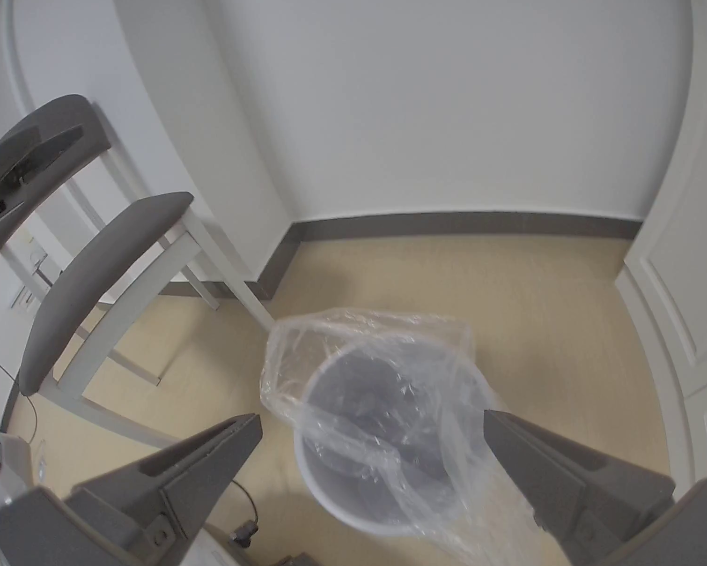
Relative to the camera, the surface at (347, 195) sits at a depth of 30 inches.
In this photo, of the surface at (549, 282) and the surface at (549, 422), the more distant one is the surface at (549, 282).
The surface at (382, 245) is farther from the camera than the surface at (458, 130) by 11 inches.
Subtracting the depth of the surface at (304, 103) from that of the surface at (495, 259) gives 4 inches.
